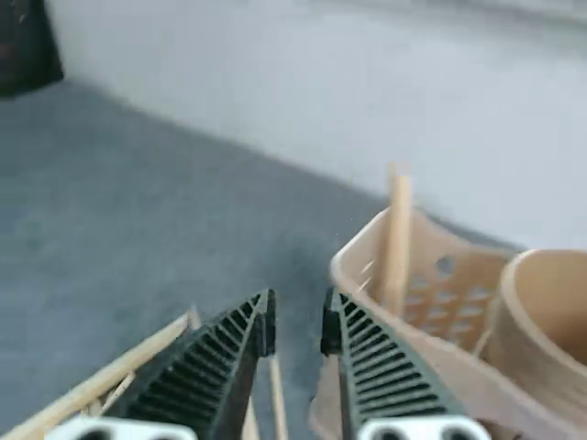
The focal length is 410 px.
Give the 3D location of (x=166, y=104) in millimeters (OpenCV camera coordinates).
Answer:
(-211, -177, 633)

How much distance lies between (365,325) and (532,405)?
0.094 meters

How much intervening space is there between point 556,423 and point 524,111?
0.329 m

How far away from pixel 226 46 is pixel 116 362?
39.5cm

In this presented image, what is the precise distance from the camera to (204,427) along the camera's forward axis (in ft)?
0.253

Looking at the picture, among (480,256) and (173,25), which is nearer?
(480,256)

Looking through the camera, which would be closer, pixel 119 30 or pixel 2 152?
pixel 2 152

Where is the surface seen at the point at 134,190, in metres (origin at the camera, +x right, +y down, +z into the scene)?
(-0.199, -0.036, 0.483)

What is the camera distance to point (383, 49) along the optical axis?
43.4 centimetres

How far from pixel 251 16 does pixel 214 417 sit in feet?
1.622

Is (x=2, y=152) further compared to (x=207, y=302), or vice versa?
(x=2, y=152)

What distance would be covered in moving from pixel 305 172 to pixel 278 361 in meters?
0.288

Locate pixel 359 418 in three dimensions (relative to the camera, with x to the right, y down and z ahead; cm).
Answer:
(1.0, 3.7, 7.8)

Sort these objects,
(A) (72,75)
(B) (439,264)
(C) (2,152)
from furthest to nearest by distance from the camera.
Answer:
(A) (72,75)
(C) (2,152)
(B) (439,264)

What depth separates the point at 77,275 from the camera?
0.373 metres

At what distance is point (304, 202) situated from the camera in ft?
1.644

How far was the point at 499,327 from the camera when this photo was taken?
16.7cm

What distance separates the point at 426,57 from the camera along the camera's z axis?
41.8 centimetres

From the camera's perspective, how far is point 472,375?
0.167 meters

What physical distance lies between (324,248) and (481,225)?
7.59 inches

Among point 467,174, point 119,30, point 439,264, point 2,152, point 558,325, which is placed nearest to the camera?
point 558,325

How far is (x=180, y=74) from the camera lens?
0.588m

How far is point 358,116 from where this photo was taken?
489 millimetres
